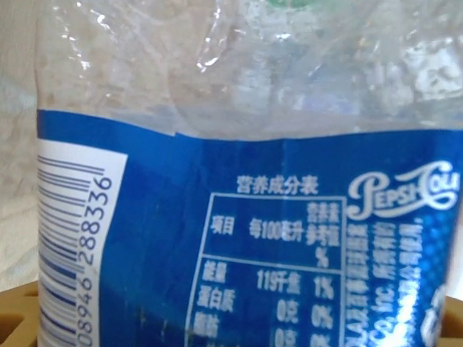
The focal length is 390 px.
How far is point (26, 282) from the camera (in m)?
0.178
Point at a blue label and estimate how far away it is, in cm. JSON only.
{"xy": [210, 263], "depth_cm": 5.0}
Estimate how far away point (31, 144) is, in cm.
18.4
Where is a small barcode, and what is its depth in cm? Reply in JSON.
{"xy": [79, 178], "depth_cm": 5.5}
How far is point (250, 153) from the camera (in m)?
0.053
